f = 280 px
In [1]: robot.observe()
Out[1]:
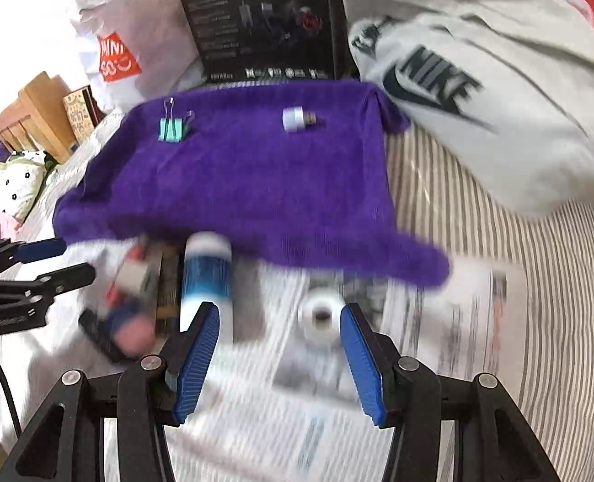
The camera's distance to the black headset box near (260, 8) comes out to 11 in.
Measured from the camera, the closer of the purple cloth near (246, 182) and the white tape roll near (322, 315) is the white tape roll.
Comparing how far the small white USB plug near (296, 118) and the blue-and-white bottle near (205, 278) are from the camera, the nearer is the blue-and-white bottle.
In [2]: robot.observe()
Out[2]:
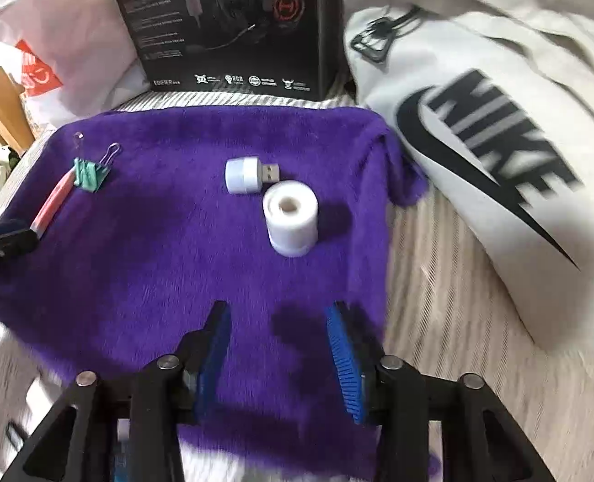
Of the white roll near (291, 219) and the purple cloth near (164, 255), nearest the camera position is the white roll.
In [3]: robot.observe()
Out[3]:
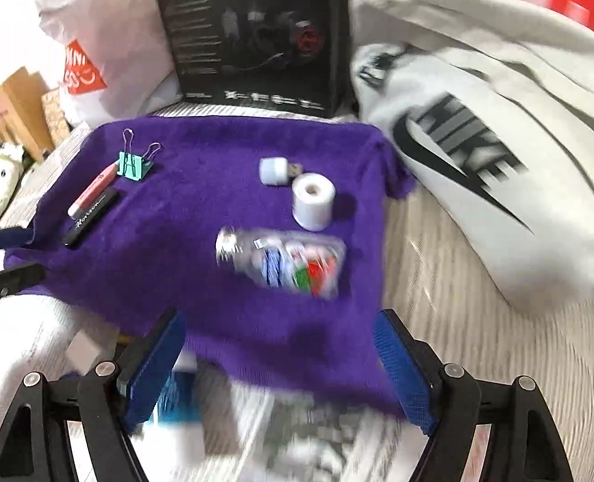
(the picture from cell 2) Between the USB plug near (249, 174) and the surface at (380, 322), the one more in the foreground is the surface at (380, 322).
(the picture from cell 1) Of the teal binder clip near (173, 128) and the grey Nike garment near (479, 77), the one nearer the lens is the grey Nike garment.
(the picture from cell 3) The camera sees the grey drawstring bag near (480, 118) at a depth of 6 in.
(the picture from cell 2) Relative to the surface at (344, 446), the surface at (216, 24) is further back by 3 in.
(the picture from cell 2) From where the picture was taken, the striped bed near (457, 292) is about 6 in away.
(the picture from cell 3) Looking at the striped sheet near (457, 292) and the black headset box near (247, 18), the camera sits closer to the striped sheet.
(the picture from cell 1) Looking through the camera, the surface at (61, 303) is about 8 in away.
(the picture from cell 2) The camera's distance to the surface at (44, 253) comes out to 7 in.
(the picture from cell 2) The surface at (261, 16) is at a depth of 7 in.
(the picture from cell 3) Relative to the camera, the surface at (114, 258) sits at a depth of 8 in.
